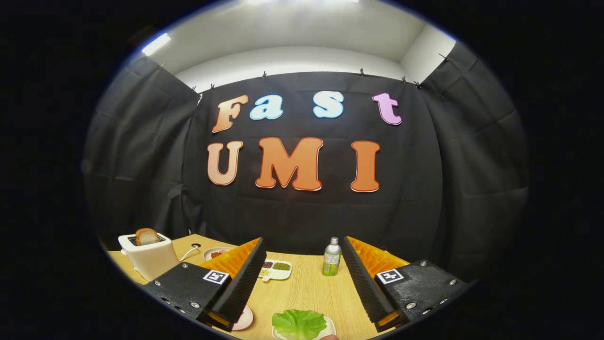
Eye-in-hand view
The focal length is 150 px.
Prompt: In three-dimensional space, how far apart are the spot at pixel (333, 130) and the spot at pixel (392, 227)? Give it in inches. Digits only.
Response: 28.6

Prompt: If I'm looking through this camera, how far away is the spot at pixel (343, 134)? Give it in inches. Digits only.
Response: 32.9

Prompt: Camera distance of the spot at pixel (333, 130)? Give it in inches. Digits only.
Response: 33.3

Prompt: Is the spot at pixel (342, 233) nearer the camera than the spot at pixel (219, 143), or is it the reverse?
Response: spot at pixel (342, 233)

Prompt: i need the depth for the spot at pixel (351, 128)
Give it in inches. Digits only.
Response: 32.9

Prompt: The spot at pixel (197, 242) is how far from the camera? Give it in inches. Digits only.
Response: 24.9

